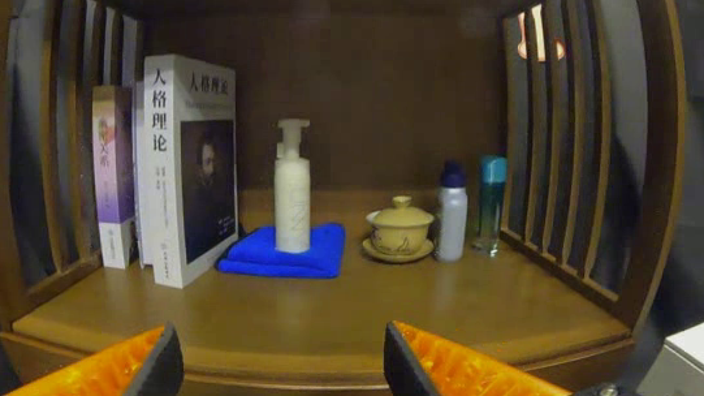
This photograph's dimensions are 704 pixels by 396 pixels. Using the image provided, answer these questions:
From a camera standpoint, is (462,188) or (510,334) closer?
(510,334)

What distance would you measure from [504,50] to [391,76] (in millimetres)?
178

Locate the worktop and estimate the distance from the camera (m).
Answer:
(322, 309), 0.388 m

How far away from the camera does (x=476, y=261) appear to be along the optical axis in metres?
0.511

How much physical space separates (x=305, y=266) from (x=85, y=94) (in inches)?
12.71

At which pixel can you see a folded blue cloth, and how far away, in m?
(272, 262), 0.460 m

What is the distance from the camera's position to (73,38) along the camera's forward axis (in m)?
0.339

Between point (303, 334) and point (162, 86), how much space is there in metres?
0.287

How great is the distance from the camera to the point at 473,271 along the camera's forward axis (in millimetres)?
477

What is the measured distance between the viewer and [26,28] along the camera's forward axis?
2.411ft

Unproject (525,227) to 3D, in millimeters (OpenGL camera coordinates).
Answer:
(230, -49, -532)

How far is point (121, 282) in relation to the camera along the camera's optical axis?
400mm

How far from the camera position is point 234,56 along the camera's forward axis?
54.7 cm

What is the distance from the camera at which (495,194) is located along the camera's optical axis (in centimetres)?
52.2

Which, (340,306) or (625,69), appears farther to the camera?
(625,69)

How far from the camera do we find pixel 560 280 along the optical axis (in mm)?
429

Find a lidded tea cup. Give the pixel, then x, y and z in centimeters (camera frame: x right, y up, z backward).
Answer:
[400,227], at (5.6, -3.9, -48.5)

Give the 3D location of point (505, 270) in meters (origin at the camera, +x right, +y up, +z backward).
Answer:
(0.184, -0.101, -0.478)

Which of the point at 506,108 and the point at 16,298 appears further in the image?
the point at 506,108

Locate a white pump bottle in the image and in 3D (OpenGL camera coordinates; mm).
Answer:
(290,190), at (-70, 9, -489)

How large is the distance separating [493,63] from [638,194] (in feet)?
2.220
